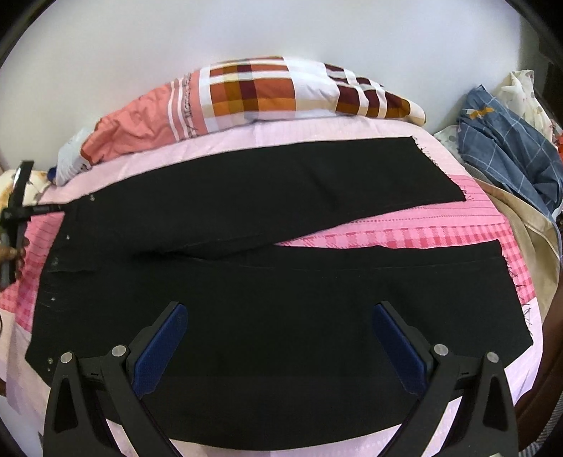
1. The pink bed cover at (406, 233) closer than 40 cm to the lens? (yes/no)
yes
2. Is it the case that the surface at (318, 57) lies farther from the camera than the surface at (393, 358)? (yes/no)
yes
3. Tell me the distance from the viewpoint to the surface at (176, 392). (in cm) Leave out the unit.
13.8
